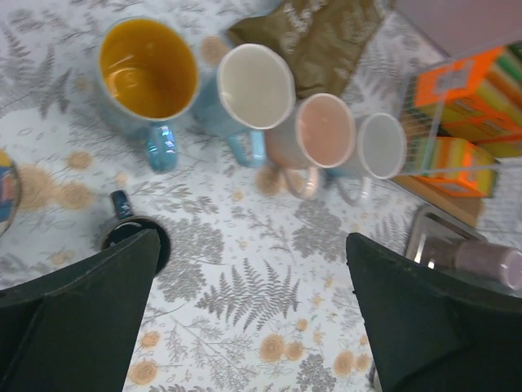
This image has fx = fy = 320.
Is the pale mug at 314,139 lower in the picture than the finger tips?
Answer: no
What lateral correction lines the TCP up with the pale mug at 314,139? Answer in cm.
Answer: right by 8.3 cm
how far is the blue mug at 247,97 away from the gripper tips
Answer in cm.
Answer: 25.8 cm
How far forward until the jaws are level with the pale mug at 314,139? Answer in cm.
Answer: 26.7 cm
